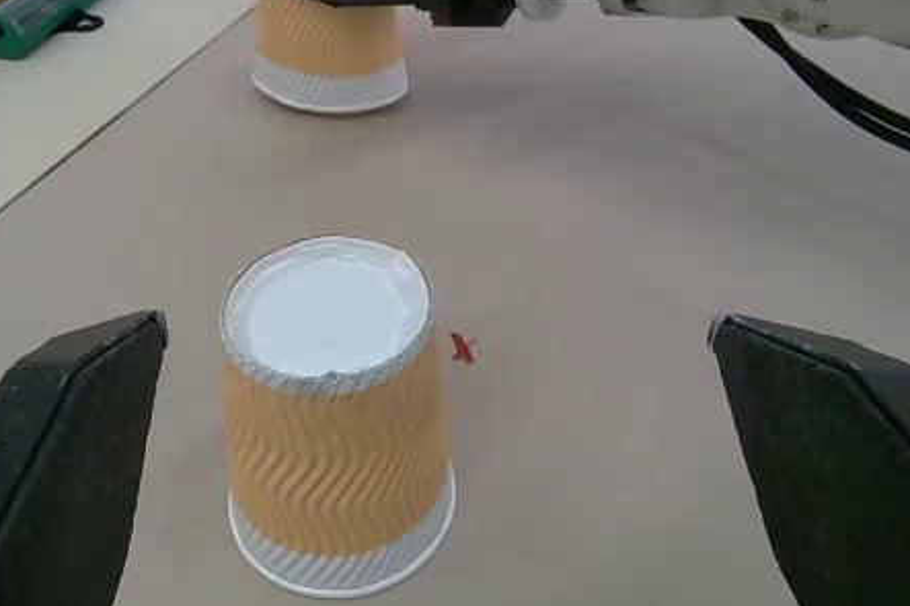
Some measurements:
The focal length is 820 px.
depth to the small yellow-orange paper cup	7.3 inches.
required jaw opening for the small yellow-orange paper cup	2.2 inches.
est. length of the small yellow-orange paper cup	3.9 inches.
